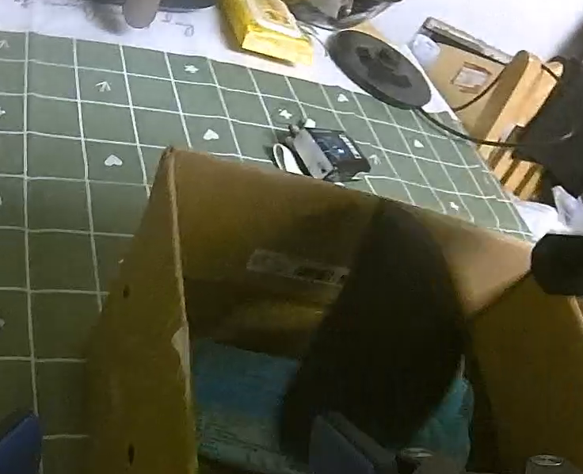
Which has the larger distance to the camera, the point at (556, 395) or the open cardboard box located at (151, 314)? My answer is the point at (556, 395).
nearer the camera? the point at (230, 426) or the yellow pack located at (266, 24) I'd say the point at (230, 426).
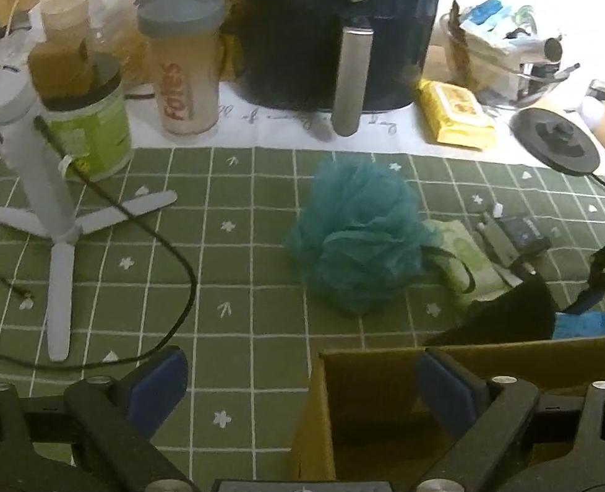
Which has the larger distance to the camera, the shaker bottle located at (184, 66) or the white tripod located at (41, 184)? My answer is the shaker bottle.
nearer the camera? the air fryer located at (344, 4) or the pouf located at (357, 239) I'd say the pouf.
